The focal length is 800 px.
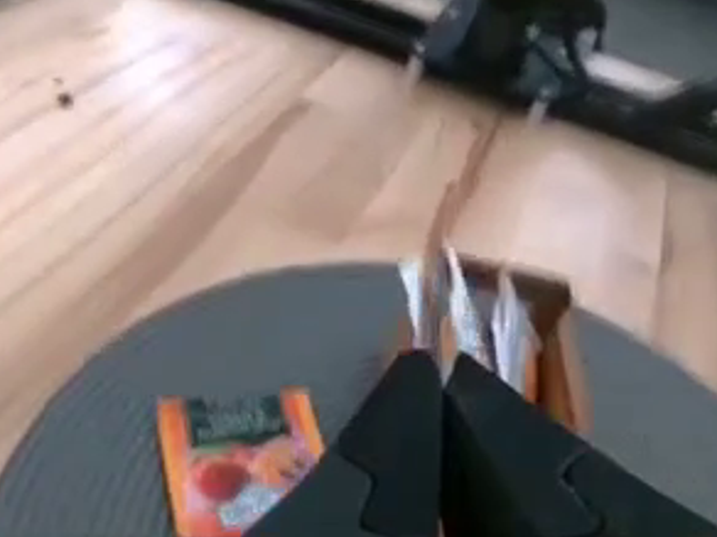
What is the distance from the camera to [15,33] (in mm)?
572

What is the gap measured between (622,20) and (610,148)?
3.262 meters

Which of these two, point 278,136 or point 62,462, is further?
point 278,136

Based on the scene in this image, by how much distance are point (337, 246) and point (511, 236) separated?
119 millimetres

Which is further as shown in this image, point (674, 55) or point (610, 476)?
point (674, 55)

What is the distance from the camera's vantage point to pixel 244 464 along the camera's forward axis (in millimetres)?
319

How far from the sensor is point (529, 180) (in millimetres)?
566

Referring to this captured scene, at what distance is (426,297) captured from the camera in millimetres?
316

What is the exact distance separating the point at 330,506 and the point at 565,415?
27.7 centimetres

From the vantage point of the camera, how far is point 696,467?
1.242ft

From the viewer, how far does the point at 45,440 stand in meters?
0.315

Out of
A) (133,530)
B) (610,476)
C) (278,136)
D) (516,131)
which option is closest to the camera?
(610,476)

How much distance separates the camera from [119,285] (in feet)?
1.294

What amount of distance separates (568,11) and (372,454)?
0.638 m

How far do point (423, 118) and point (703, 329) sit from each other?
254mm

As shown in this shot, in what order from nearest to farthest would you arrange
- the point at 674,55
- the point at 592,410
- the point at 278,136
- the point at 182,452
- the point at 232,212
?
the point at 182,452, the point at 592,410, the point at 232,212, the point at 278,136, the point at 674,55

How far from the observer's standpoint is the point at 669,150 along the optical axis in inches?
25.21

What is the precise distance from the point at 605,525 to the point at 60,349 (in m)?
0.332

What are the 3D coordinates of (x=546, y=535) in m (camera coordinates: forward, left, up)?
(0.061, -0.014, -0.020)

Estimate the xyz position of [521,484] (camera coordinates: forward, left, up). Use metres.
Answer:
(0.069, -0.014, -0.019)

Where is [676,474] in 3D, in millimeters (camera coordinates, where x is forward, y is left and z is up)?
(372, -149, -97)

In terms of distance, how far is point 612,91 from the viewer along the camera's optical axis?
67.0 cm

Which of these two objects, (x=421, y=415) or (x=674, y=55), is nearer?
(x=421, y=415)
